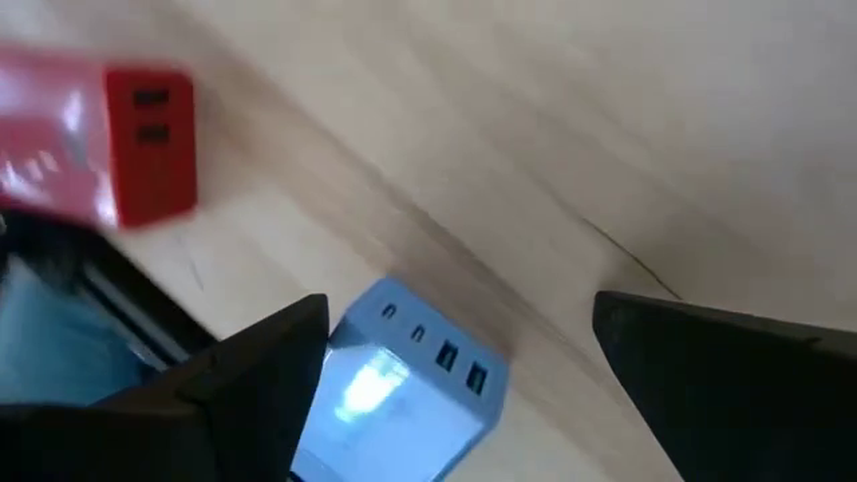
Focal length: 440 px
* **the light-blue block at 401,388 left-right offset:** 1.7cm to the left.
